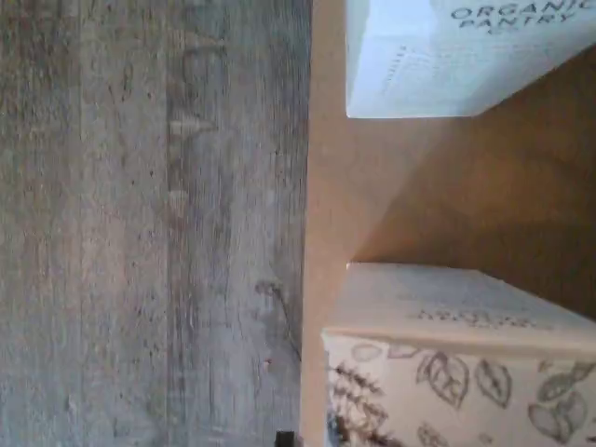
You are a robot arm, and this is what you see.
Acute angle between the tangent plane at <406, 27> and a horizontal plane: 89 degrees
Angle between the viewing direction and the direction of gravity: 4 degrees
